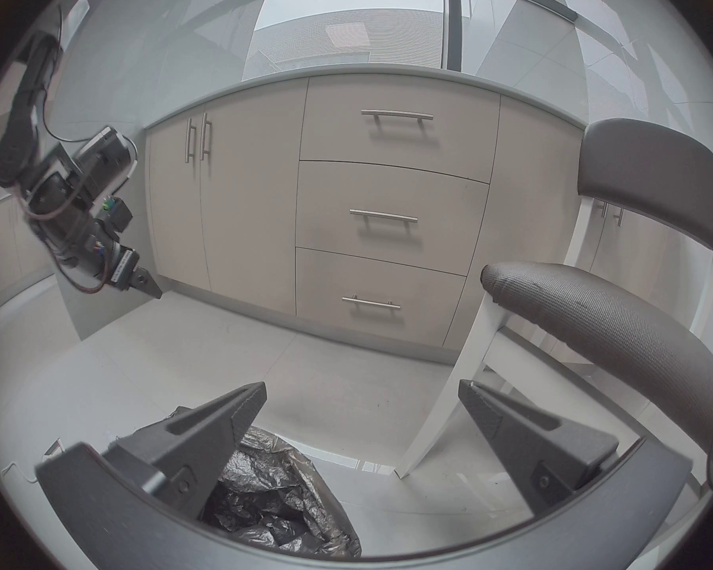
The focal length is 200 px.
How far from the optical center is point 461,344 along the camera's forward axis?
54.6 cm

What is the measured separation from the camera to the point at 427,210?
16.93 inches

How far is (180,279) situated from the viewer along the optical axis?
711 mm

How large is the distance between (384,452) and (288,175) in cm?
69.0

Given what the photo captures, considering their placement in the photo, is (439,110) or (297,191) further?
(297,191)

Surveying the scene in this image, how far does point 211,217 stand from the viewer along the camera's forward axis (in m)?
0.560

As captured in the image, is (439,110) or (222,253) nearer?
(439,110)

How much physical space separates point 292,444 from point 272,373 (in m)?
0.220

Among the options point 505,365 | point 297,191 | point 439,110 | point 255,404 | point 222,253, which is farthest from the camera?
point 222,253

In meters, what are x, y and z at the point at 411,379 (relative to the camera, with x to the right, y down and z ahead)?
(0.169, 0.287, 0.581)

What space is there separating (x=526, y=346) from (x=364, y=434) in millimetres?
417

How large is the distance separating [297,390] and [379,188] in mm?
546

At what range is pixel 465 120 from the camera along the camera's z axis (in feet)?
1.083

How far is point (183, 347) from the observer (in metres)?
0.546

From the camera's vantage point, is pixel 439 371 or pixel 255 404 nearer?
pixel 255 404

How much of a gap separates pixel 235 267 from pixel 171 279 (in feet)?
1.915

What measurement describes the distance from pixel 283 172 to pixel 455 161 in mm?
410

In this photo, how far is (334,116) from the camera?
0.385m

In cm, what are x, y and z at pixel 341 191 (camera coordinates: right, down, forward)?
(-3.5, -21.9, 45.4)

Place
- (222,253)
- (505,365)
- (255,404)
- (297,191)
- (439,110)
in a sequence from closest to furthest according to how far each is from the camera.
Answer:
(255,404) < (505,365) < (439,110) < (297,191) < (222,253)

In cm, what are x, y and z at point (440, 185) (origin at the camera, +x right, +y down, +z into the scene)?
(18.4, -21.8, 40.2)

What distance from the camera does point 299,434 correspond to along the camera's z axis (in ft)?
1.280

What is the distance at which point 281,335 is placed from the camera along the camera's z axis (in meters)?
0.698
